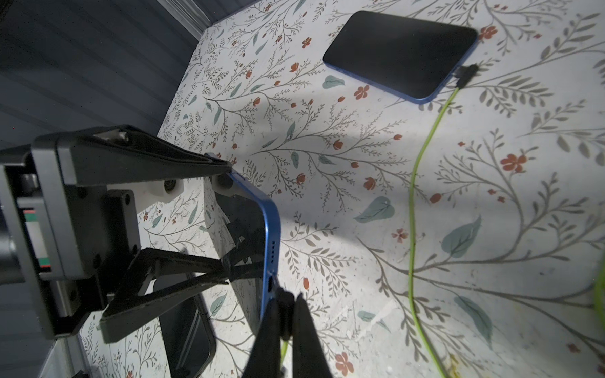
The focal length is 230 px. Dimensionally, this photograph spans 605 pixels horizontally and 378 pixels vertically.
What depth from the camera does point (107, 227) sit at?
0.126m

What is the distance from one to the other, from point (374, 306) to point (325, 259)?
0.053 m

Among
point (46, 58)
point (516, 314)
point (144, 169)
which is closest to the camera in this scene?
point (144, 169)

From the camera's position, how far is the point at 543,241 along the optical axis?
14.6 cm

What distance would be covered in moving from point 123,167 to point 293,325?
0.099 m

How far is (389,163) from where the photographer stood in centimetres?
20.9

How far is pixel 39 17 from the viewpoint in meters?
0.404

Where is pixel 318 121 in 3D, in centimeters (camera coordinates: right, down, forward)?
(1.8, -7.5, 27.0)

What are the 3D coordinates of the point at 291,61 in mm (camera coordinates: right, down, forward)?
(-18, -178, 338)

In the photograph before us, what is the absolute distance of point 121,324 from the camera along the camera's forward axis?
0.121m

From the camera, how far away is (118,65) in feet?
1.664

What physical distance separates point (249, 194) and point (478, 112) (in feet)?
0.617

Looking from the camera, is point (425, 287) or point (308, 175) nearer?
point (425, 287)

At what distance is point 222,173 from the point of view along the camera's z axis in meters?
0.138

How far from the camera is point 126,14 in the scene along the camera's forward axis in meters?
0.509

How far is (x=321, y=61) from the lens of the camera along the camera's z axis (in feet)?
0.988

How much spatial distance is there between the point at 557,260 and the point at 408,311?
0.087m

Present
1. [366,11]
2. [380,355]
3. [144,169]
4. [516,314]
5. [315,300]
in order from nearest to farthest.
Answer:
[144,169] → [516,314] → [380,355] → [315,300] → [366,11]

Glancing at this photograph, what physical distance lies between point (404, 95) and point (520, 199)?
0.117m

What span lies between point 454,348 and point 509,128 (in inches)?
5.74

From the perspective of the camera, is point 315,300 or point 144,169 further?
point 315,300

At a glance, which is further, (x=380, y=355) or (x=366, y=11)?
(x=366, y=11)

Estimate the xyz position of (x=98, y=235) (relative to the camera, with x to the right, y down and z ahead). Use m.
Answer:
(-0.108, 0.023, 0.115)
